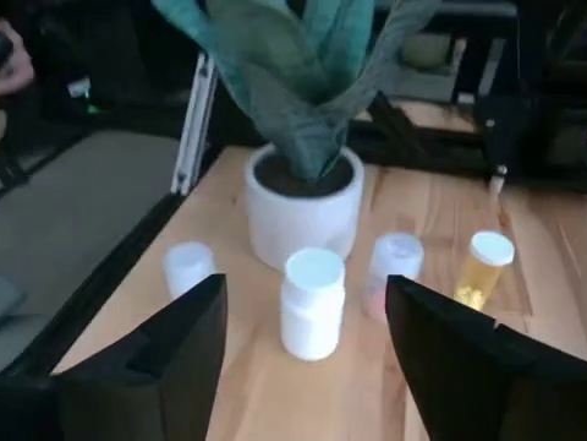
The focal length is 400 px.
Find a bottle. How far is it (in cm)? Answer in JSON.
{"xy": [312, 287], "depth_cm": 22.6}
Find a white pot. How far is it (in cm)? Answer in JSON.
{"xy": [294, 222], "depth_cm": 29.2}
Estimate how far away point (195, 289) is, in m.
0.094
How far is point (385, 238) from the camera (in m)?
0.268
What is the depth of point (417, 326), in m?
0.086
